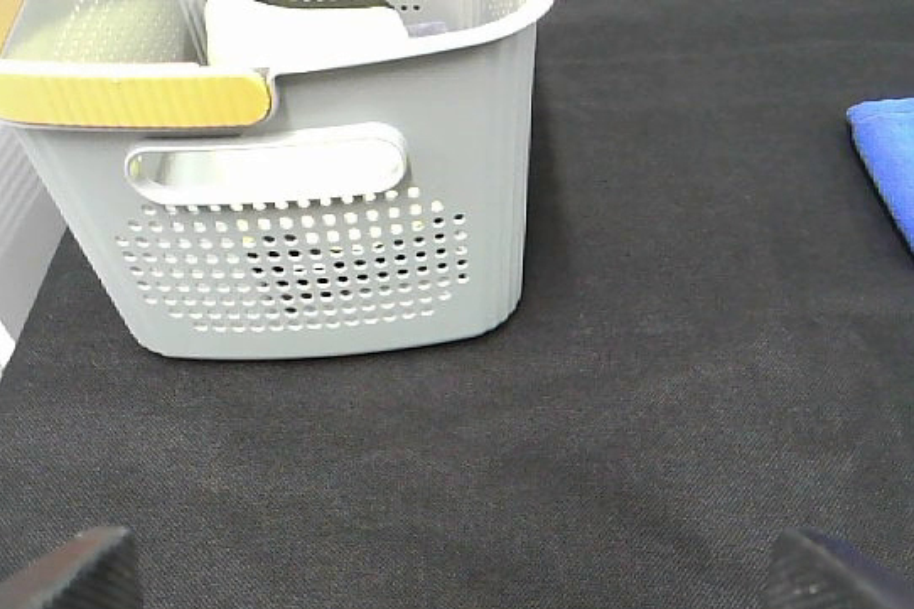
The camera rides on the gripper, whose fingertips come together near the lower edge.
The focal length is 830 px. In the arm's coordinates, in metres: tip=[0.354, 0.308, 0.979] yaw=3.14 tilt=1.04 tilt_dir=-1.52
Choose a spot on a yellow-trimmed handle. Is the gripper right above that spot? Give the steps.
Yellow-trimmed handle: at (103, 95)
Going straight down, the gripper lands: below the picture
Gap right in the picture ≈ -0.142 m
Gap up in the picture ≈ 0.237 m
Picture right, in the arm's axes = (cos(yaw), sin(yaw)) = (cos(3.14), sin(3.14)) = (-1.000, 0.002)
Picture up, in the arm's axes = (-sin(yaw), cos(yaw)) = (-0.002, -1.000)
Move = gap right * picture right + gap up * picture up = -0.142 * (-1.000, 0.002) + 0.237 * (-0.002, -1.000) = (0.142, -0.237) m
Target = tip + move = (0.354, 0.308) + (0.142, -0.237) = (0.496, 0.071) m
Distance to move = sqrt(0.142^2 + (-0.237)^2) = 0.276 m
Lined up (within 0.02 m)? 0.276 >= 0.02, so no
